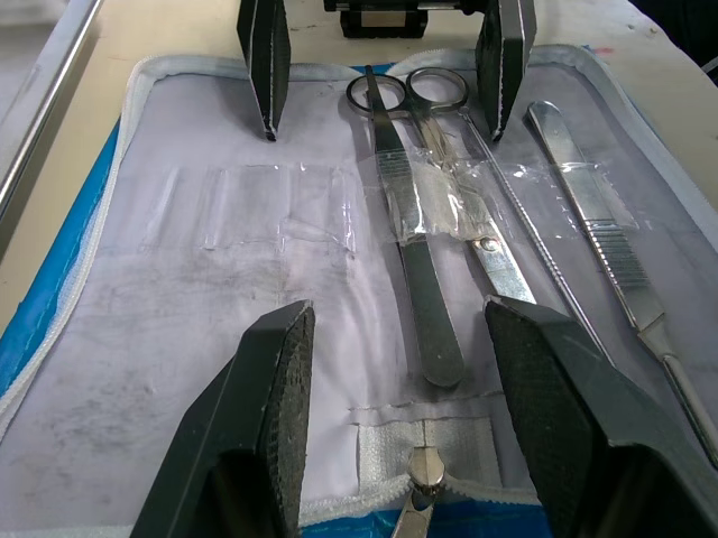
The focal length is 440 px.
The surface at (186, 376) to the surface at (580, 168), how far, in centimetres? They're about 12.5 centimeters apart.
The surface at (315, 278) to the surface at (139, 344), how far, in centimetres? They're about 4.4 centimeters apart.
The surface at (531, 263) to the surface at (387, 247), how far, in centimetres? They're about 3.8 centimeters apart.
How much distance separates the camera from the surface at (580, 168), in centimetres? It's 13.5 centimeters away.
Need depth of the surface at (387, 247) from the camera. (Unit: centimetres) 12.0 centimeters, roughly.
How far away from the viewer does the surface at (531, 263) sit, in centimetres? 11.6 centimeters.
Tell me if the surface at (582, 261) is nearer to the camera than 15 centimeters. Yes.
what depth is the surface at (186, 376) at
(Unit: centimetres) 9.8 centimeters from the camera.
